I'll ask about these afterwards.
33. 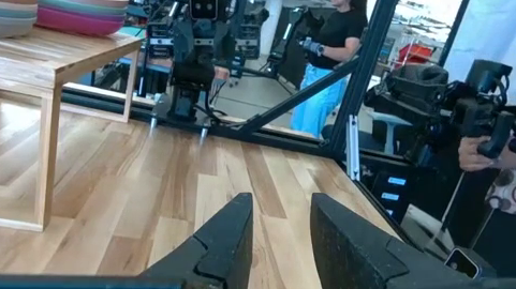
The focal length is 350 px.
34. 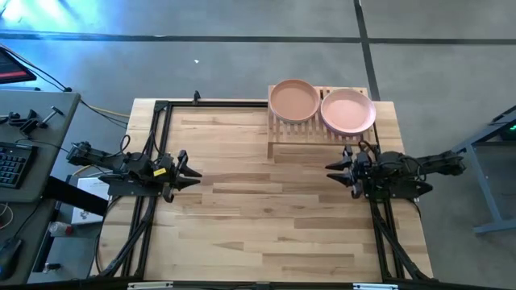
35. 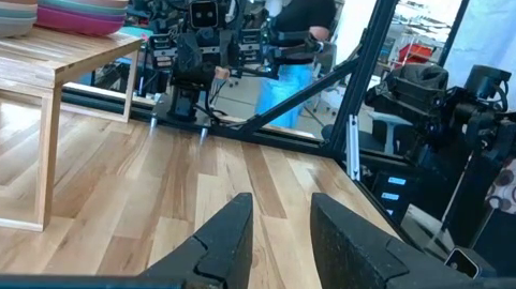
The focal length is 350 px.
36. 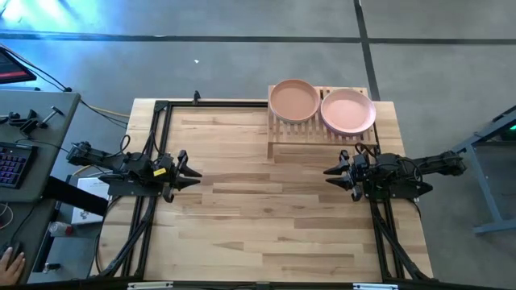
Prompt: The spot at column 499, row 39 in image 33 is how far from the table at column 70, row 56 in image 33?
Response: 2659 mm.

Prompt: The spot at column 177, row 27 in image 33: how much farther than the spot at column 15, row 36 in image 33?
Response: 169 mm.

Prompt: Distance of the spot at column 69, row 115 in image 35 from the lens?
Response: 659 mm.

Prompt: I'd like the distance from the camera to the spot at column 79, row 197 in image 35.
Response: 421 mm.

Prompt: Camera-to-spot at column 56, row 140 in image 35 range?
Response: 332 mm.

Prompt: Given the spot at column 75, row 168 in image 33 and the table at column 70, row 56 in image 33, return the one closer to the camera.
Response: The table at column 70, row 56 in image 33.

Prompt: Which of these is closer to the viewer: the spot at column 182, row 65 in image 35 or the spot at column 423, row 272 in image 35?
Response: The spot at column 423, row 272 in image 35.

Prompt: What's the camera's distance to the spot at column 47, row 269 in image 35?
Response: 306 mm.

